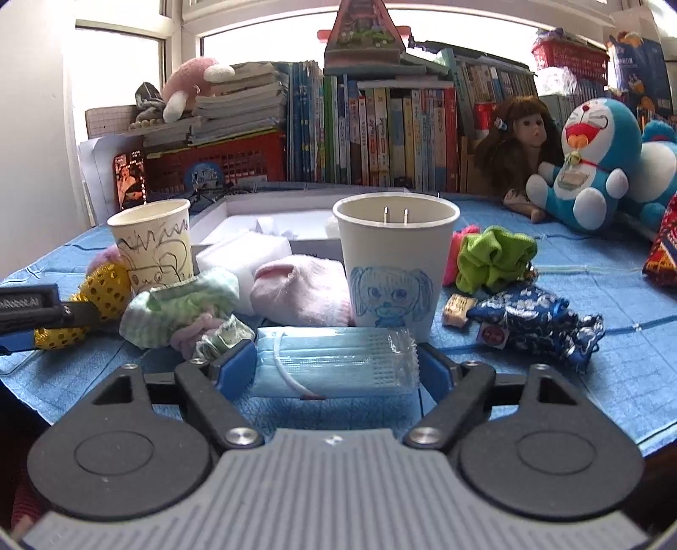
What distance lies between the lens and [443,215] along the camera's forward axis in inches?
7.43

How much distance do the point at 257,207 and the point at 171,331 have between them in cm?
36.4

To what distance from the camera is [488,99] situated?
0.567m

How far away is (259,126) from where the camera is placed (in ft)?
1.862

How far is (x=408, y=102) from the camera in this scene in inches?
23.03

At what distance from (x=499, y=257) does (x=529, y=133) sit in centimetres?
41.5

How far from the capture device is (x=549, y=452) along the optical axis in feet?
0.138

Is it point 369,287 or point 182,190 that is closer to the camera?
point 369,287

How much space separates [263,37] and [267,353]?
92.2cm

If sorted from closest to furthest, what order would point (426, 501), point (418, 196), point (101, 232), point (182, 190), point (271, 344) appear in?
point (426, 501) < point (271, 344) < point (418, 196) < point (101, 232) < point (182, 190)

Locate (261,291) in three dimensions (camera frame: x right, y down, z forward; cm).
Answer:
(-5.0, 1.4, 21.2)

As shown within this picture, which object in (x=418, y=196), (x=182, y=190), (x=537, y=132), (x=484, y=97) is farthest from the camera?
(x=182, y=190)

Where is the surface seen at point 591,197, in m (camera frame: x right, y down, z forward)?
(0.340, -0.097, 0.308)

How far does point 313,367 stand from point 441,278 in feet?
0.319

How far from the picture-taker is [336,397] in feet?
0.399

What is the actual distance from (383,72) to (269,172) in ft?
1.050

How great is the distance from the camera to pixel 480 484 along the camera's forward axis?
3.9 cm

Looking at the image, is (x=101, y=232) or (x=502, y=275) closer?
(x=502, y=275)

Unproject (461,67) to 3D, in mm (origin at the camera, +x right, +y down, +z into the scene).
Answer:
(276, -444, 547)

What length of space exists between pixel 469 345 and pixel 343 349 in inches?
4.27

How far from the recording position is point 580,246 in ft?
1.092

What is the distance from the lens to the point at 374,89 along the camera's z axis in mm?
573
